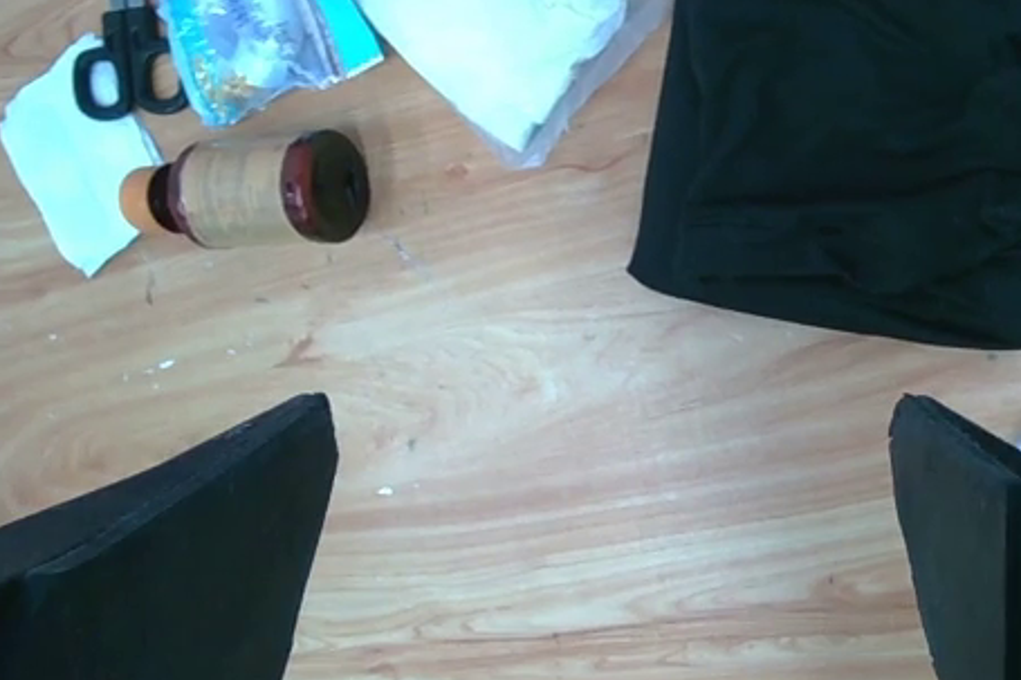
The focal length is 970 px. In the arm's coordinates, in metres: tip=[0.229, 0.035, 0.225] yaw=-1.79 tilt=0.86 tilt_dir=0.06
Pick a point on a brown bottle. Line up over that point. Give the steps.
Brown bottle: at (270, 189)
Going straight down, the gripper lands at: (802, 320)
Error right in the image ≈ -0.198 m
Error up in the image ≈ 0.046 m
Image right, in the arm's axes = (cos(yaw), sin(yaw)) = (cos(-1.79), sin(-1.79)) = (-0.217, -0.976)
Image up, in the arm's axes = (-sin(yaw), cos(yaw)) = (0.976, -0.217)
Move = error right · image right + error up · image up = -0.198 · (-0.217, -0.976) + 0.046 · (0.976, -0.217) = (0.088, 0.183) m
Goal = tip + move = (0.229, 0.035) + (0.088, 0.183) = (0.317, 0.218) m
Distance to move = √(0.088² + 0.183²) = 0.203 m
Already lined up (within 0.02 m)? 0.203 ≥ 0.02, so no
